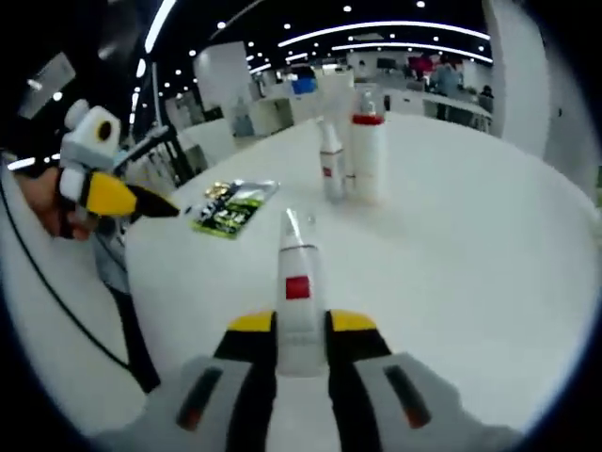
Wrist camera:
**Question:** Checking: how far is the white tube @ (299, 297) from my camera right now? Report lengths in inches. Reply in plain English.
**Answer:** The camera is 4.1 in from the white tube @ (299, 297).

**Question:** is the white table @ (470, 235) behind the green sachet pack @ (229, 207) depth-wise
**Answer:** no

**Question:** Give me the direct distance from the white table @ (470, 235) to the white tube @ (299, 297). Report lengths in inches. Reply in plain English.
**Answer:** Approximately 10.0 in.

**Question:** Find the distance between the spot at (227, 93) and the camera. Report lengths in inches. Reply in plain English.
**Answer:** Its depth is about 125.7 in.

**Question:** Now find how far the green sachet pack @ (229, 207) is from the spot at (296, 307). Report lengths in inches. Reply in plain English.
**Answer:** Somewhere around 11.3 in.

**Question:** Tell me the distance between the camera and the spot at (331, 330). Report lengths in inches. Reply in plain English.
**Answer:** It's 3.5 in away.

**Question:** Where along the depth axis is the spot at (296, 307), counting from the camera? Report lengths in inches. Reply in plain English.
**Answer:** 4.0 in, roughly.

